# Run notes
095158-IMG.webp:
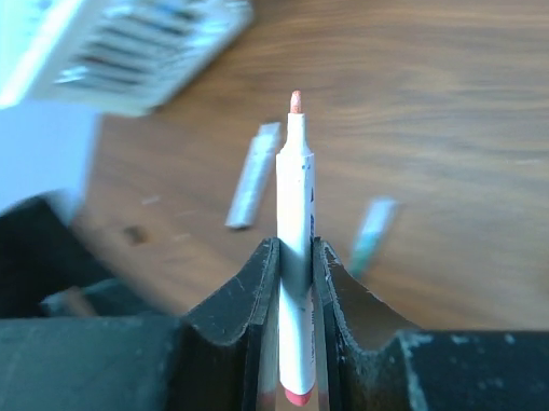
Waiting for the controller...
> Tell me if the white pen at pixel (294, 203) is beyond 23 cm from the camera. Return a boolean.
false
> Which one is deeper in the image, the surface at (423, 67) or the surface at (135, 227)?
the surface at (135, 227)
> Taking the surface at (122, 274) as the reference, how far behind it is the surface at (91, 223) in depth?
43.9 cm
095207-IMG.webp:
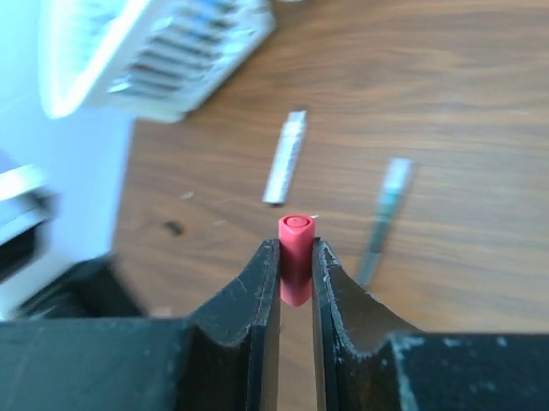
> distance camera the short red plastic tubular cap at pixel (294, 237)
13.6 cm
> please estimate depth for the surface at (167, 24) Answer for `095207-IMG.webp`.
43.5 cm
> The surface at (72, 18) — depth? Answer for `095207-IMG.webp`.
62.1 cm
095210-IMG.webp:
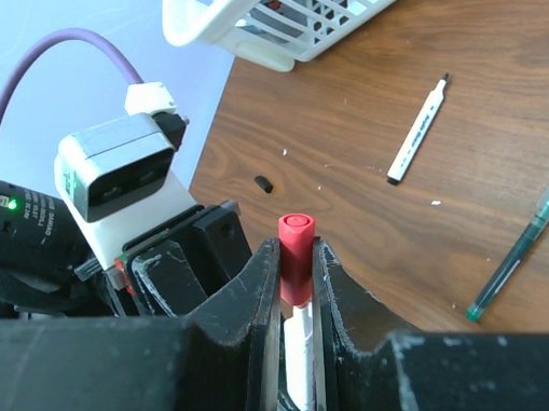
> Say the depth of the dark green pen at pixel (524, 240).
29.4 cm
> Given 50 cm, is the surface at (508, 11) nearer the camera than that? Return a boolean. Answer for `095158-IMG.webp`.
true
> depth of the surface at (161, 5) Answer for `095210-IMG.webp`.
64.8 cm
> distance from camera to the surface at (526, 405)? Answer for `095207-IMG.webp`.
3.0 cm
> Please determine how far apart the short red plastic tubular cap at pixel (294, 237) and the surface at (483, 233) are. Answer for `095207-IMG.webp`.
21.7 cm
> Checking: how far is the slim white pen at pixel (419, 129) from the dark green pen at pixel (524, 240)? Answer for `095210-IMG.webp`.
13.8 cm
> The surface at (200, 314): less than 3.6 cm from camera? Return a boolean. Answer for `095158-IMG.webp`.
false
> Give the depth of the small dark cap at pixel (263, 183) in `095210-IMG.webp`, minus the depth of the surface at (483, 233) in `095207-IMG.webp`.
26.0 cm
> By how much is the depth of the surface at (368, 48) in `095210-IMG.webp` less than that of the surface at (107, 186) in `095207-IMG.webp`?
31.2 cm
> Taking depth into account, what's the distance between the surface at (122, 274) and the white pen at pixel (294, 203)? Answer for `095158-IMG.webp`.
12.5 cm
